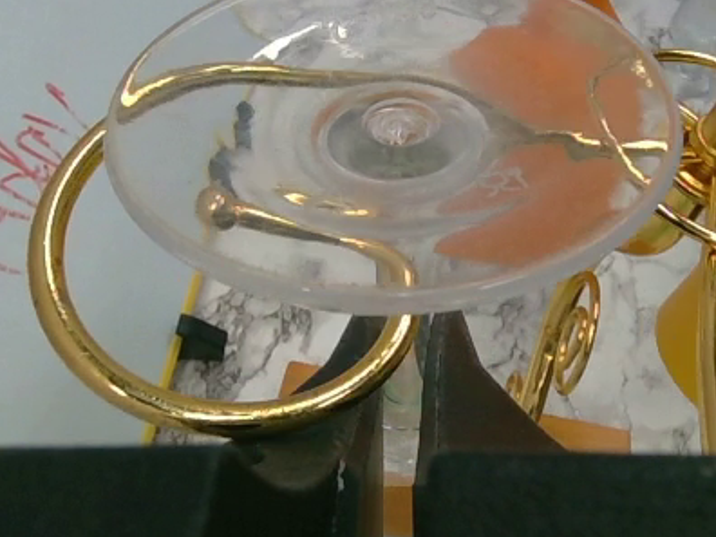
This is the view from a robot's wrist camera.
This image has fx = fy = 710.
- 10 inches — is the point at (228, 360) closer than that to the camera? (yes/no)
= No.
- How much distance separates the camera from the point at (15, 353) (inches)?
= 13.7
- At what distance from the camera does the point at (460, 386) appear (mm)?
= 99
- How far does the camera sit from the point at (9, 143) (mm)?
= 364
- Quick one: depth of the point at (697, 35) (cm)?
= 56.9
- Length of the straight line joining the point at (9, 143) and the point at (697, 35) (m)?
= 0.522
